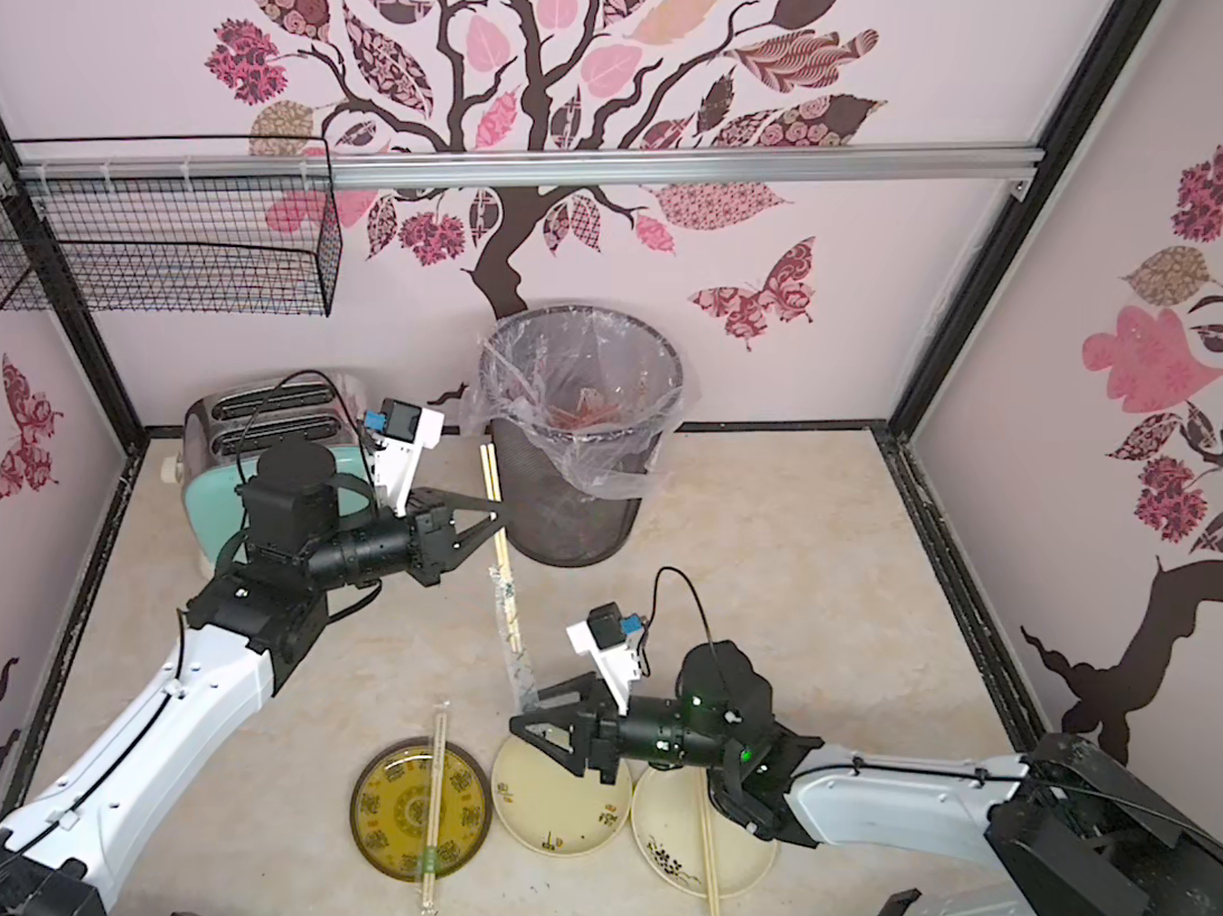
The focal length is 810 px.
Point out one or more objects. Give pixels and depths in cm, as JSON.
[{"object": "wrapped chopsticks on green plate", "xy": [439, 759], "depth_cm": 88.4}, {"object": "clear plastic bin liner", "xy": [598, 389], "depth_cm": 107.0}, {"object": "black mesh trash bin", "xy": [580, 400], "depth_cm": 109.4}, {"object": "dark green yellow plate", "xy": [392, 793], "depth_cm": 88.3}]
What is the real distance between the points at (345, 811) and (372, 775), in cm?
4.5
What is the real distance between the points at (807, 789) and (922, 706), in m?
0.430
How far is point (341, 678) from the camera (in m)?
0.966
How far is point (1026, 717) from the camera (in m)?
0.996
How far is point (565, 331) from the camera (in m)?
1.012
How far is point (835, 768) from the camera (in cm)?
61.4
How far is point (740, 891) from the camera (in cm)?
80.5
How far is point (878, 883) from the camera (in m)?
0.827
